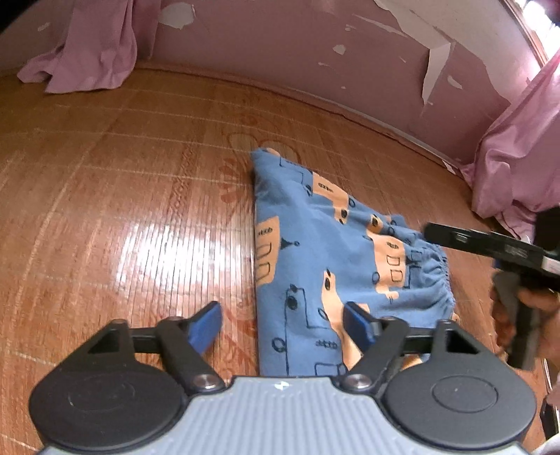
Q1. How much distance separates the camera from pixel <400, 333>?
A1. Depth: 8.3cm.

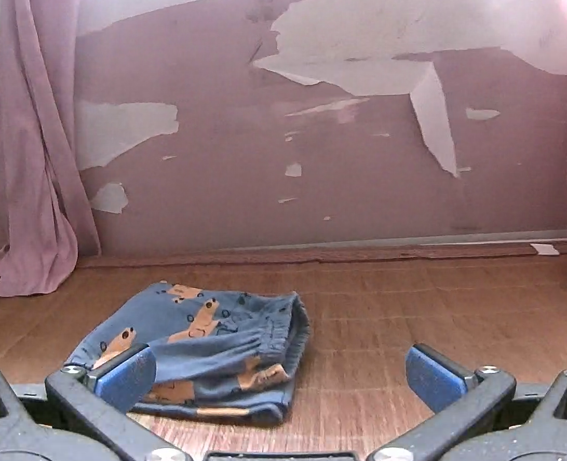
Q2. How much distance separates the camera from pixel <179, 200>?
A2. Depth: 67.3cm.

